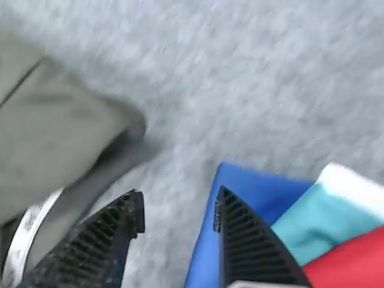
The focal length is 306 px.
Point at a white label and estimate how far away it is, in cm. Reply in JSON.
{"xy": [29, 233], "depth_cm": 17.1}
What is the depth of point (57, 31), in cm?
16.3
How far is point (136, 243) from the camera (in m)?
0.177
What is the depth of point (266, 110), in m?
0.175
